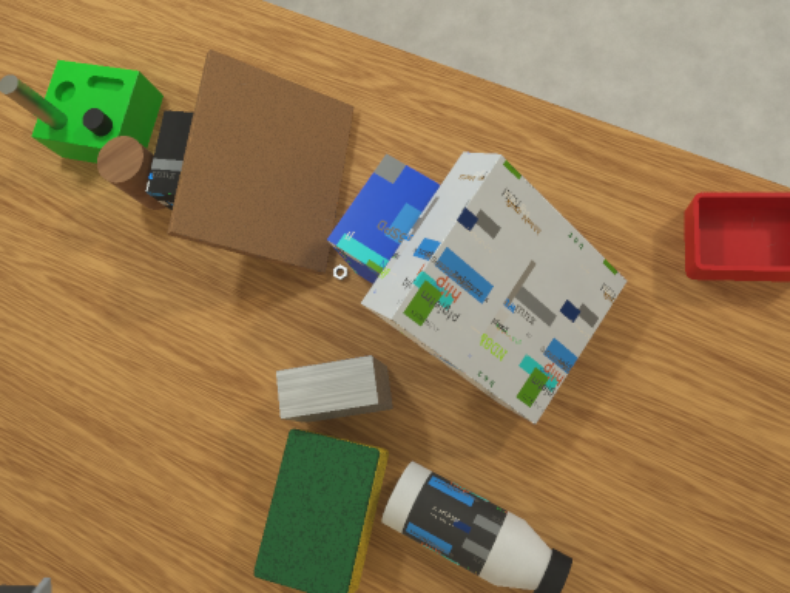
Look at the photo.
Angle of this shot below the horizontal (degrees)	74
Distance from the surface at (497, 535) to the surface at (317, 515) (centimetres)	11.6
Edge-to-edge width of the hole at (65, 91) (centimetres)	1.8
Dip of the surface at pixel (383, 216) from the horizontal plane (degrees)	0
